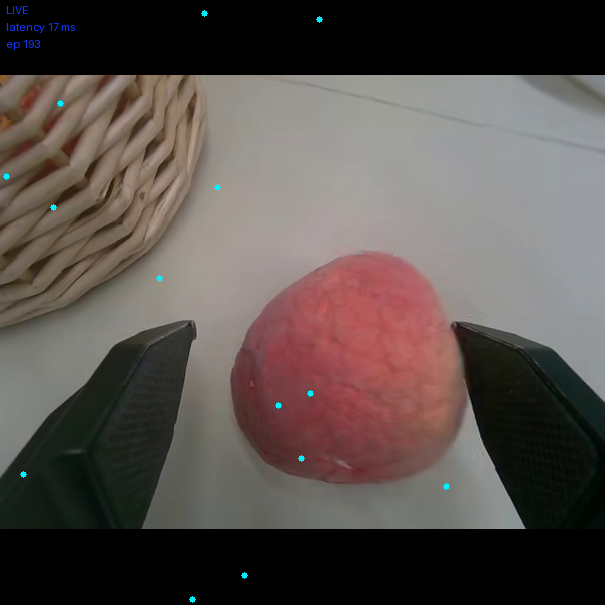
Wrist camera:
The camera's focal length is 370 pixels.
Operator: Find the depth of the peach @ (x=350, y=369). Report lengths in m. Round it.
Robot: 0.08m.
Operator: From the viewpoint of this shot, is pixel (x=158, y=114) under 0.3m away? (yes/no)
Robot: Yes.
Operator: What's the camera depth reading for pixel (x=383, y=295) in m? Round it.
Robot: 0.09m.
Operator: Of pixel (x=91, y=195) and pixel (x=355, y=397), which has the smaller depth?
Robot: Pixel (x=355, y=397).
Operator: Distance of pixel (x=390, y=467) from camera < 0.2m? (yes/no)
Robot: Yes.
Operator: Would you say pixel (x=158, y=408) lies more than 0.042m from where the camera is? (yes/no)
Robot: Yes.
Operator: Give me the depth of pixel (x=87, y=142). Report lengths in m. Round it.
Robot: 0.10m.
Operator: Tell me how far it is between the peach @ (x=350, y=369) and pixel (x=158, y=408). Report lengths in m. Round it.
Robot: 0.04m.
